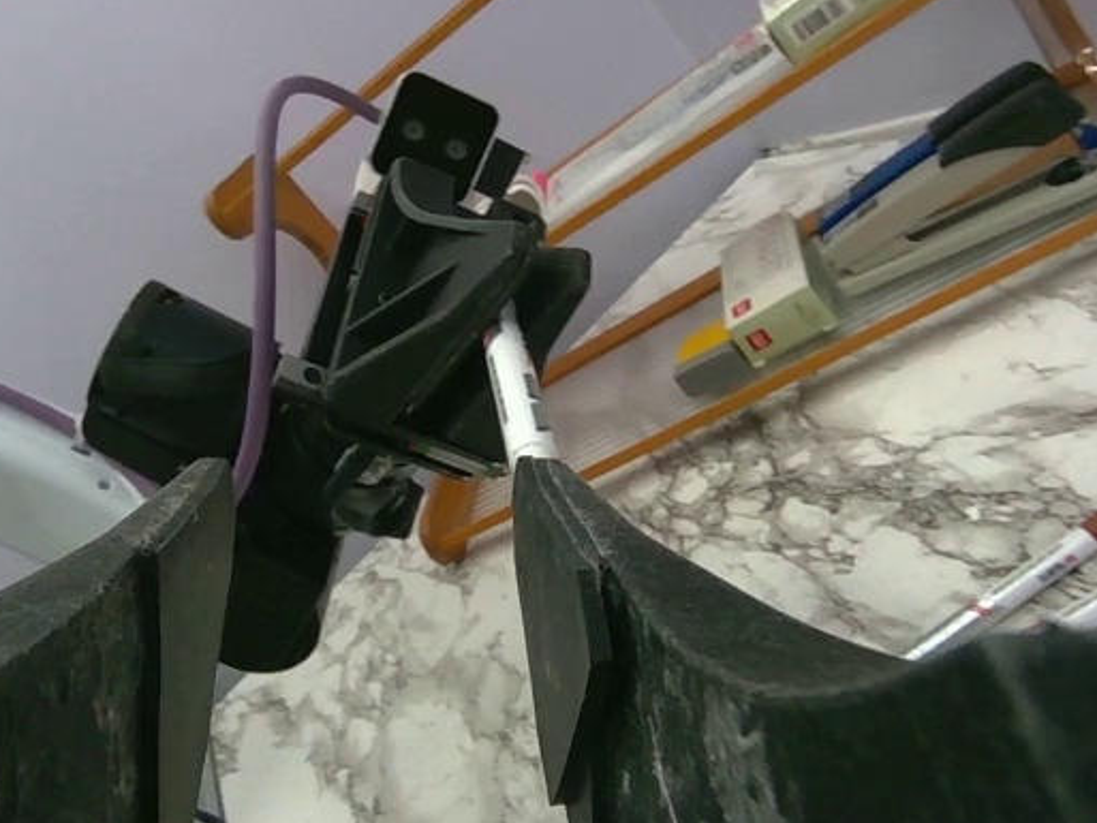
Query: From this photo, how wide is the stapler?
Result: 76mm
